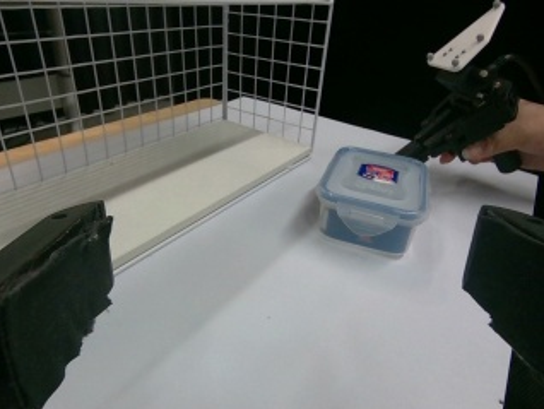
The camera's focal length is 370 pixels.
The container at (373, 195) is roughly 93 millimetres across.
